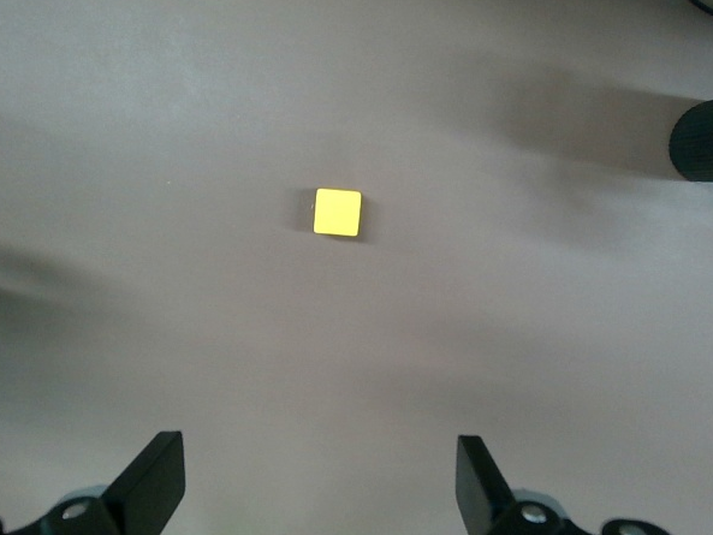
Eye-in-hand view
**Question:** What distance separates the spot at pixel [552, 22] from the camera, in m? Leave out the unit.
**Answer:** 0.541

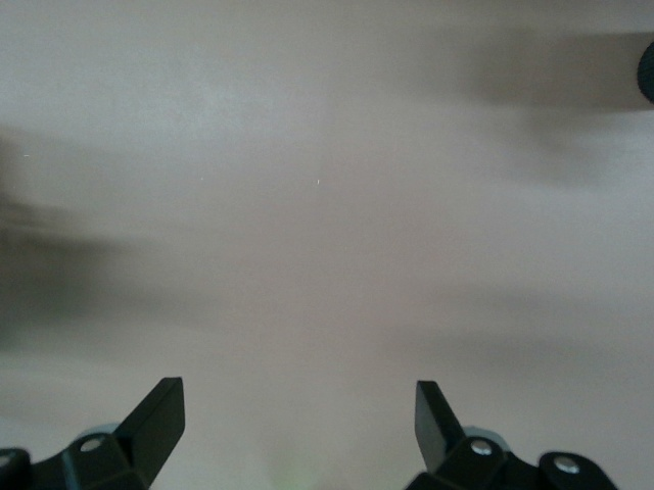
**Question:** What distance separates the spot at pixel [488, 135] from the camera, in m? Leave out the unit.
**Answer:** 0.544

